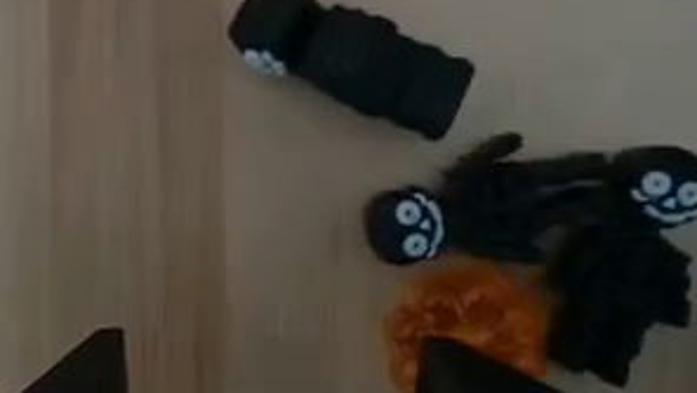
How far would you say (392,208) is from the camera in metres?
0.10

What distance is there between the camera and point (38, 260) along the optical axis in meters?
0.11

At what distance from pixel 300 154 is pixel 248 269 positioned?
19 millimetres

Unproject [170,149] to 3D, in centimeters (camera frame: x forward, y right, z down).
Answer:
(11.3, -2.7, -0.7)

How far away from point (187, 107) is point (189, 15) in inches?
0.53

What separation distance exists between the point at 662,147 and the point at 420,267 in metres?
0.04

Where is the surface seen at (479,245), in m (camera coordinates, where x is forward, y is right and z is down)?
(0.110, 0.018, 0.007)

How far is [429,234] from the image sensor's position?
10.6 cm

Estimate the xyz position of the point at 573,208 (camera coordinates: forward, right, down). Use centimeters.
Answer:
(11.1, 3.1, 0.2)

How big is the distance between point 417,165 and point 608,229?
0.03m

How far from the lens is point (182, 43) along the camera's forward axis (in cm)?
11.2

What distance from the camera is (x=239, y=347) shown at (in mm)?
115

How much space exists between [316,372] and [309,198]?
2.7 centimetres

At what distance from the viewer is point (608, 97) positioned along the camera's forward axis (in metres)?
0.12

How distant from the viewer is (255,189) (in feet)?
0.37

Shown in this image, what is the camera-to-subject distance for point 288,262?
0.12m

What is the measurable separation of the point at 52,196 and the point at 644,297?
87 millimetres

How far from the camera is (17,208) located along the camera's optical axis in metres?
0.11
